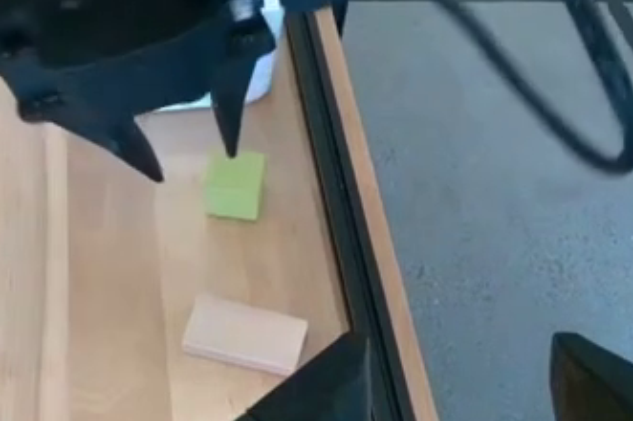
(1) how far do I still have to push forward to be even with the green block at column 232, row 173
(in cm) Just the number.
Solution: 26.9
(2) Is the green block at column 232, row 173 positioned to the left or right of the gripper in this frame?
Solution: left
